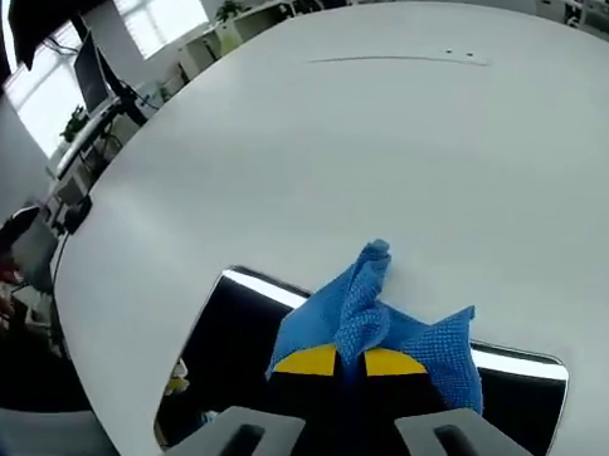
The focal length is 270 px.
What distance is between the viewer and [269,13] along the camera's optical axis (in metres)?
2.858

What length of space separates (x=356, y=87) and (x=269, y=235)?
0.729ft

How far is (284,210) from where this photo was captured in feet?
0.675

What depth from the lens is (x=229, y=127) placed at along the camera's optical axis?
335 mm

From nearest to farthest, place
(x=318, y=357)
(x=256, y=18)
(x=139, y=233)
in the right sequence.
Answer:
(x=318, y=357)
(x=139, y=233)
(x=256, y=18)

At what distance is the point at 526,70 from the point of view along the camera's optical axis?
221mm

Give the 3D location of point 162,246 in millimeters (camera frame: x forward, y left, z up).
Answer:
(239, 144, -19)

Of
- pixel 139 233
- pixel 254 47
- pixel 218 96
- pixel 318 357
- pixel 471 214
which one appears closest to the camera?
pixel 318 357

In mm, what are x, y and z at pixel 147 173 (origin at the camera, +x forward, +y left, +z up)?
(364, 253, 84)

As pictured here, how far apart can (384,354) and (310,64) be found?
45.2 cm

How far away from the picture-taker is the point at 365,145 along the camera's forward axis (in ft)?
0.717

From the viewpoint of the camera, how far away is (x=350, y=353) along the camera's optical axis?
91 millimetres

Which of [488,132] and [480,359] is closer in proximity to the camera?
[480,359]

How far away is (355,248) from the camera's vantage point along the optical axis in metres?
0.165

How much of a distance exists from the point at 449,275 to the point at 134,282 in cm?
27.9

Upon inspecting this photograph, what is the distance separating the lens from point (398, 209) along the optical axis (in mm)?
170

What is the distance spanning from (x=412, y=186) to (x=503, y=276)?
91 mm

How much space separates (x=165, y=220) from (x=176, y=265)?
0.074 meters

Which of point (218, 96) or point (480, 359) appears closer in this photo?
point (480, 359)

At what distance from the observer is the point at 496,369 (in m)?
0.090

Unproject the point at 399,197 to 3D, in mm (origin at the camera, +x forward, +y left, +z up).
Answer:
(175, -66, 21)

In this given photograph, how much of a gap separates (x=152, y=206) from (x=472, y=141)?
1.161 feet

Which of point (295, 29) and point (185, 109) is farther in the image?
point (295, 29)
